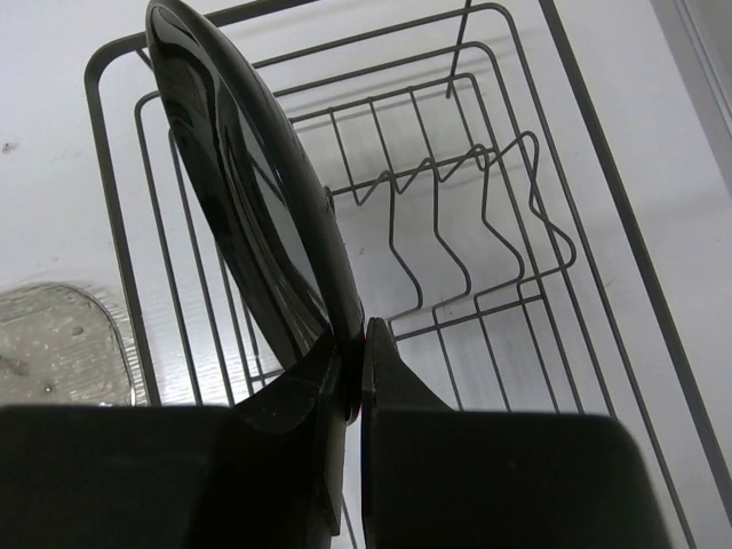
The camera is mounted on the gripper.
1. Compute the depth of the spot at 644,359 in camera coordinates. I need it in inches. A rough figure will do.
13 inches
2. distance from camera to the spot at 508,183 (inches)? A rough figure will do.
13 inches
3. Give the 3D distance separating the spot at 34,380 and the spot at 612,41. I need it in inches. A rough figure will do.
20 inches
